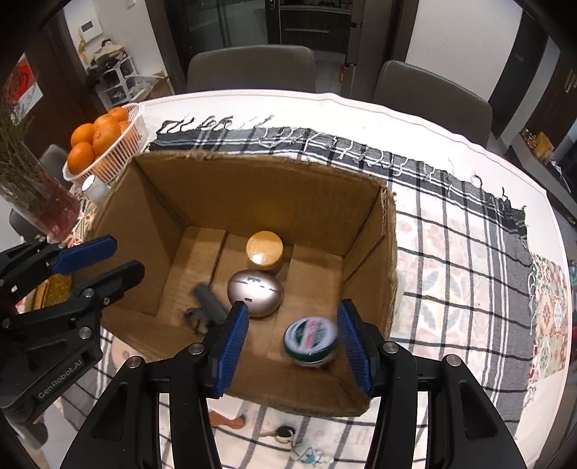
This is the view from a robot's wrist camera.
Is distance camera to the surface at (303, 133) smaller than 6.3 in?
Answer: No
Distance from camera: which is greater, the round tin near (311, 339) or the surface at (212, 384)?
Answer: The round tin near (311, 339) is farther.
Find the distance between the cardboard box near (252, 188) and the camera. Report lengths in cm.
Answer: It's roughly 18.1 cm from the lens.
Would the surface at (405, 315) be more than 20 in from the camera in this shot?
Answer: No
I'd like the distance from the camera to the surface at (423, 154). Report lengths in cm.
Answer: Somewhere near 35.7 cm.
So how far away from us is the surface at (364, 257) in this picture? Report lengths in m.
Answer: Estimated at 0.177 m.
